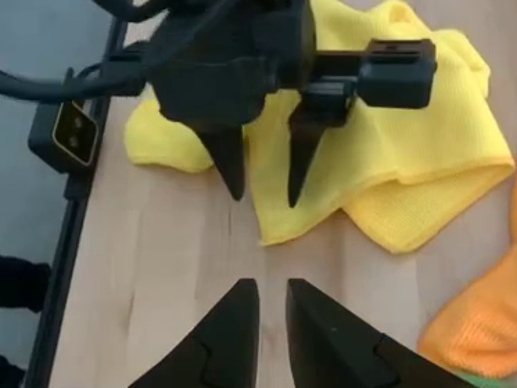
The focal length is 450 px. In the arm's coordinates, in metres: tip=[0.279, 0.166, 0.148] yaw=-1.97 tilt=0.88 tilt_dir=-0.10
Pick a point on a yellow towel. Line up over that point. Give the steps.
Yellow towel: pixel (409, 162)
Where the gripper would land: (352, 378)
Offset right in the image ≈ 0.049 m
Offset up in the image ≈ 0.121 m
Image right, in the arm's axes = (cos(yaw), sin(yaw)) = (cos(-1.97), sin(-1.97)) = (-0.389, -0.921)
Image up, in the arm's axes = (-sin(yaw), cos(yaw)) = (0.921, -0.389)
Move = offset right × image right + offset up × image up = 0.049 × (-0.389, -0.921) + 0.121 × (0.921, -0.389) = (0.092, -0.092) m
Goal = tip + move = (0.279, 0.166) + (0.092, -0.092) = (0.371, 0.074) m
Distance to move = √(0.092² + (-0.092)²) = 0.130 m
Lined up to begin with (within 0.02 m)? 0.130 ≥ 0.02, so no
